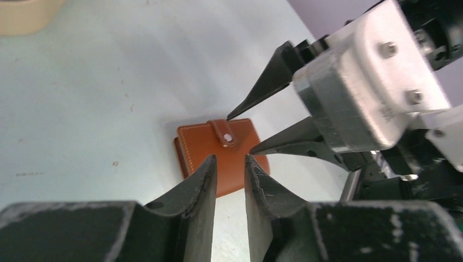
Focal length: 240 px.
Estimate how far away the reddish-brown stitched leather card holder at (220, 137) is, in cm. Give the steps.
True span ~ 7.9 cm
Edges: (212, 120), (227, 194)
Apparent span = sqrt((227 - 212)**2 + (194 - 120)**2) = 76 px
Depth = focal length * true span / apparent span = 240 * 7.9 / 76 = 24.9 cm
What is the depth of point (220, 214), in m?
0.246
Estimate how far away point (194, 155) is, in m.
0.231
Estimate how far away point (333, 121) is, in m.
0.092
